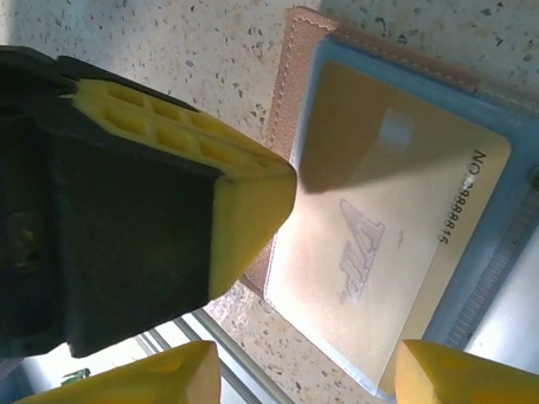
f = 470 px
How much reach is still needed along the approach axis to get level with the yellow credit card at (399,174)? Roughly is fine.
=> 4 cm or so.
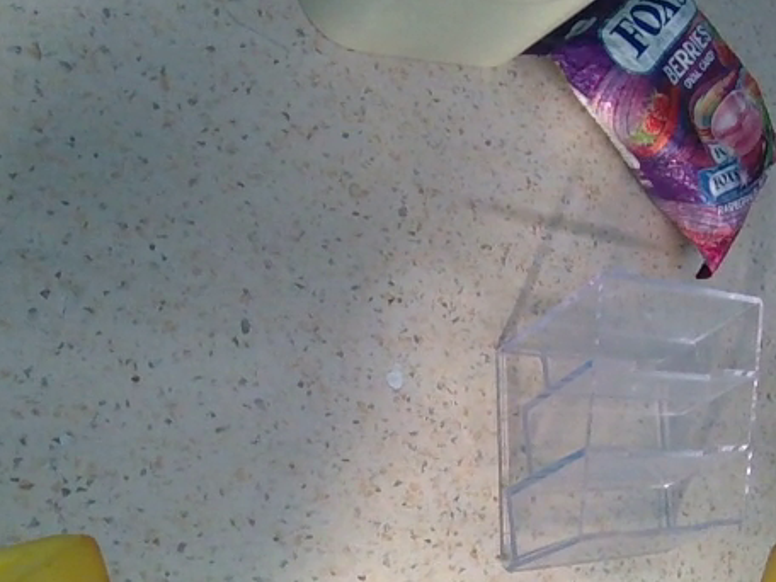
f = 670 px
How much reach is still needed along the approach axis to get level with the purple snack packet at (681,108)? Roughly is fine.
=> 29 cm or so.
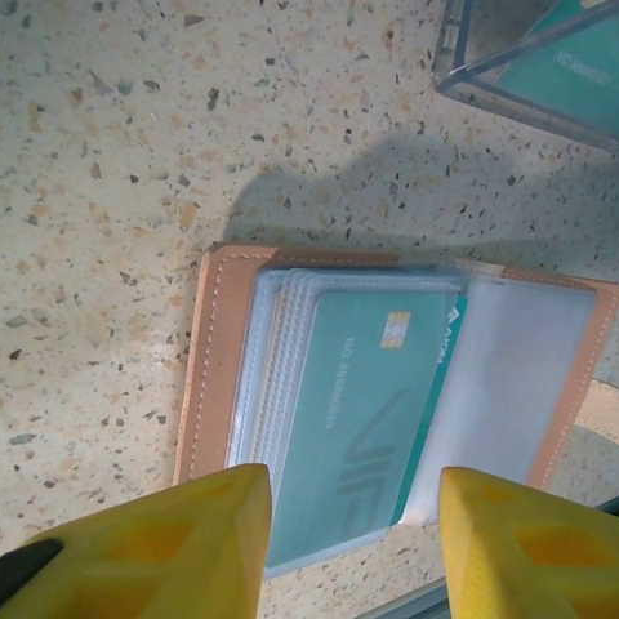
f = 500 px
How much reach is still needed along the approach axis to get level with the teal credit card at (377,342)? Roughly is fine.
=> 5 cm or so.
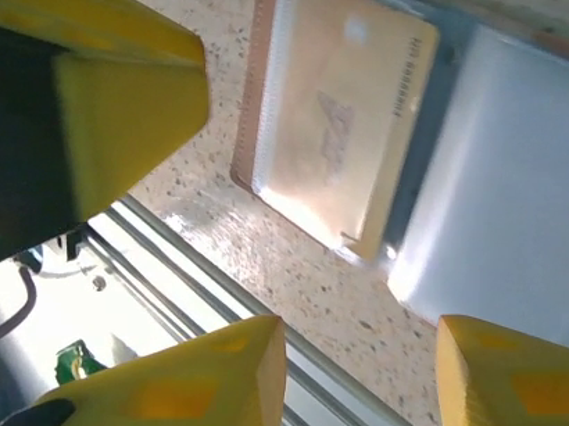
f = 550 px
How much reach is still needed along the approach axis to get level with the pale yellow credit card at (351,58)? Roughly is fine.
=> 10 cm or so.
